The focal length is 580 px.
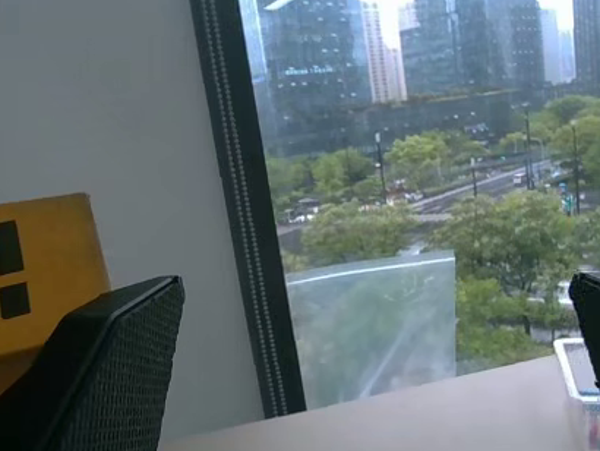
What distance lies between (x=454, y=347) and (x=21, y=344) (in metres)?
0.848

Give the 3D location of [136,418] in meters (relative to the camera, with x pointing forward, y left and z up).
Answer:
(0.080, 0.023, -0.027)

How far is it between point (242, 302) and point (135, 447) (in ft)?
2.268

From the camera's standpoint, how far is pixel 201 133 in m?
0.734

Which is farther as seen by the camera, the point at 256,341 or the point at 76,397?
the point at 256,341

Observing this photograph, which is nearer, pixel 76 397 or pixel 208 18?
pixel 76 397

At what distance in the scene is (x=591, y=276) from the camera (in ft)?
0.317

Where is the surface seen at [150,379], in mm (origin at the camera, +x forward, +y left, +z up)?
(87, 22, -23)

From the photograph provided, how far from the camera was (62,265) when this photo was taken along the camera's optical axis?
116 mm

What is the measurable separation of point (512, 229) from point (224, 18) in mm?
515

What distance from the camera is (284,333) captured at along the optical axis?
0.794m

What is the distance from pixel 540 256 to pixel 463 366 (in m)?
0.209

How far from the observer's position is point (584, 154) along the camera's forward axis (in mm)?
875

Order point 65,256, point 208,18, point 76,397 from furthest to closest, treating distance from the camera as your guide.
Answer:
point 208,18 > point 65,256 > point 76,397

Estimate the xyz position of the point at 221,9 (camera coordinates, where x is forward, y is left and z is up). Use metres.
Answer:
(0.727, 0.095, 0.264)

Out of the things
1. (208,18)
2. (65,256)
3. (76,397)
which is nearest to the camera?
(76,397)

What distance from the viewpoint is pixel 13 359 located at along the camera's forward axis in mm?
99

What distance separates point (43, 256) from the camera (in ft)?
0.388

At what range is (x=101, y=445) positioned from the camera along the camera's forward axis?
0.068 m

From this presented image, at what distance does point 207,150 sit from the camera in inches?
29.04

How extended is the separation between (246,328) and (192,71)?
33.7 centimetres

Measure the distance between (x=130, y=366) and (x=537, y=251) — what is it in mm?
894
